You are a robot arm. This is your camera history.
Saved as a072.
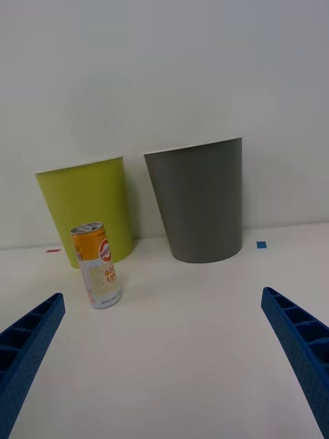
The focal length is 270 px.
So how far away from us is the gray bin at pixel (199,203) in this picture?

49.1cm

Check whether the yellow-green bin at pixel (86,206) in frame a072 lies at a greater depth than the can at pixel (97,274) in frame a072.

Yes

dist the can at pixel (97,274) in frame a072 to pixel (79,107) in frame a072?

45.6cm

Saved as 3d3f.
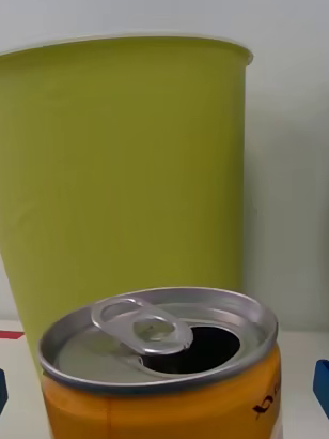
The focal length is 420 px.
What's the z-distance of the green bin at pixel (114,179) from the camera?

22.0cm

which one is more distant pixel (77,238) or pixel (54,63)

Pixel (77,238)

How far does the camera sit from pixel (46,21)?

40.8cm

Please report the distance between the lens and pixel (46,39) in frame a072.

62.3cm

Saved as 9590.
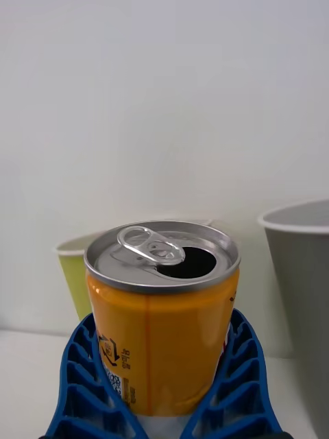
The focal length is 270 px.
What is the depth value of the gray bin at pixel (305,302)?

21.9cm

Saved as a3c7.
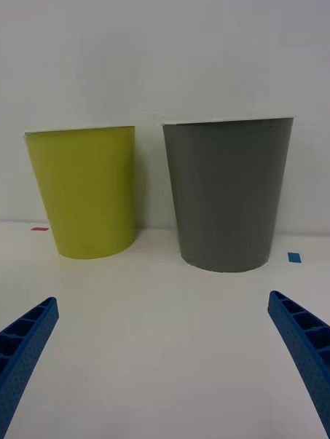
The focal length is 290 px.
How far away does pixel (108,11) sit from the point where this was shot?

52.3cm

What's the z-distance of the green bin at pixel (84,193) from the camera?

47.3cm

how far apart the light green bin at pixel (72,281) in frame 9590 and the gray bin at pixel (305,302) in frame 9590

22.3cm

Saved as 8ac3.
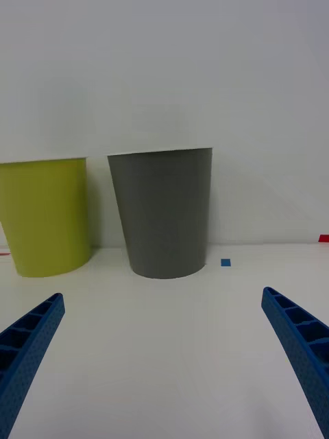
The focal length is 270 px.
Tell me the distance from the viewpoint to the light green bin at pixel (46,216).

50.3cm

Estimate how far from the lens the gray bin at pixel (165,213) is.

45.4cm

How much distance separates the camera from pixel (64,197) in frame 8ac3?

51.3cm

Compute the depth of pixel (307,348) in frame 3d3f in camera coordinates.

35.5cm

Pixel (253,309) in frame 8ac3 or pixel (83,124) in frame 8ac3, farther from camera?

Pixel (83,124) in frame 8ac3

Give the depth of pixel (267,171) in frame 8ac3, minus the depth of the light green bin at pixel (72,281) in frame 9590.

31.3cm

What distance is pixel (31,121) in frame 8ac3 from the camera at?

63.0cm

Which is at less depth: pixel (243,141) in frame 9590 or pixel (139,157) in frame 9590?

Pixel (243,141) in frame 9590

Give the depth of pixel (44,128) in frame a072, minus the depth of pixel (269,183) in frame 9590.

33.3cm

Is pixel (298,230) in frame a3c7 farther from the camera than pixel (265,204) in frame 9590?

Yes

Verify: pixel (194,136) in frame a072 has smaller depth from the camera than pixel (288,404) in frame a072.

No

